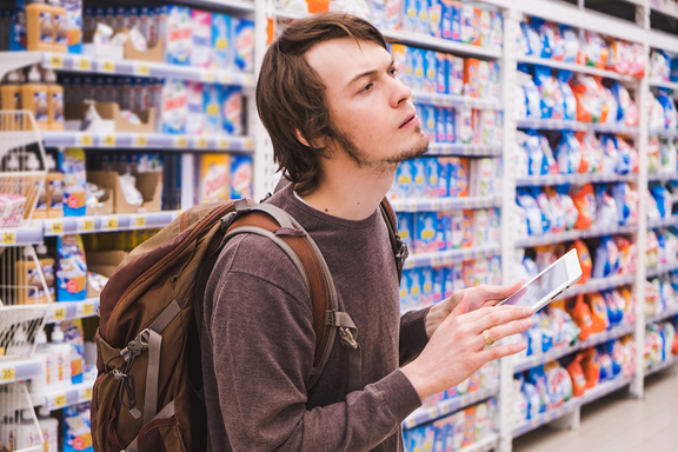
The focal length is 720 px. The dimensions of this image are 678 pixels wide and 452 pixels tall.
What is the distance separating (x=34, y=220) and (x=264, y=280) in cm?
159

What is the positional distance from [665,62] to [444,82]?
305 cm

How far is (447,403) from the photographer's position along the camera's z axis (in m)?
3.91

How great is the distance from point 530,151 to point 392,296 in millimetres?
3259

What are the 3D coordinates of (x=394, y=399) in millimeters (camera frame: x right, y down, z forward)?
(95, 295, 1219)

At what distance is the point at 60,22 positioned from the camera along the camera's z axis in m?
2.56

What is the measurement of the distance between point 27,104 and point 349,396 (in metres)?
1.85

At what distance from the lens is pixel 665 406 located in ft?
17.6

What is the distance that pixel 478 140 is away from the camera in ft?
13.8

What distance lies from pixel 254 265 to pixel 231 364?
0.17m

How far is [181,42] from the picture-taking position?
2.90 m

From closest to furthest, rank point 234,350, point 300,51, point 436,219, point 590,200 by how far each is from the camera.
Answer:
1. point 234,350
2. point 300,51
3. point 436,219
4. point 590,200

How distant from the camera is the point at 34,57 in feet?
8.11

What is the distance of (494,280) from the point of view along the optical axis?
4.30m

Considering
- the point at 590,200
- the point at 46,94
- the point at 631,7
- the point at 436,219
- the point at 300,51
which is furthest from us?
the point at 631,7

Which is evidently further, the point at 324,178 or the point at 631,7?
the point at 631,7

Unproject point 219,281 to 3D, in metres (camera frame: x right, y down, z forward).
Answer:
(-0.20, 0.10, 1.23)

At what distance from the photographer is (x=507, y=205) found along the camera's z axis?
14.1ft

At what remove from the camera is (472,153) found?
13.3 feet

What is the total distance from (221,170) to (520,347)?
6.69ft

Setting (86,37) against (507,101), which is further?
(507,101)

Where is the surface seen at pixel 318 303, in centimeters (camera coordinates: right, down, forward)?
(-4, 14, 126)

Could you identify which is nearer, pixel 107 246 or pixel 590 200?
pixel 107 246
